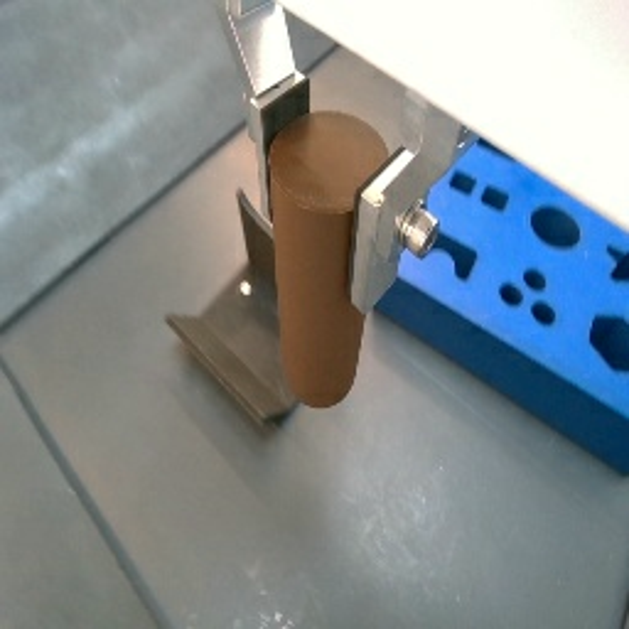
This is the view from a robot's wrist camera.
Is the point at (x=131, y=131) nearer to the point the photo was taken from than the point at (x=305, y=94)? No
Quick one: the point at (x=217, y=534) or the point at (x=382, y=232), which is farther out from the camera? The point at (x=217, y=534)
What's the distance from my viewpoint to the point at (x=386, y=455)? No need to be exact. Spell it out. Thirty-one centimetres
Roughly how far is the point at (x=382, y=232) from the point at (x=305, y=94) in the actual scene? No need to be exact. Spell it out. Five centimetres
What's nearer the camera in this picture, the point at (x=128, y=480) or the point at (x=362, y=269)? The point at (x=362, y=269)
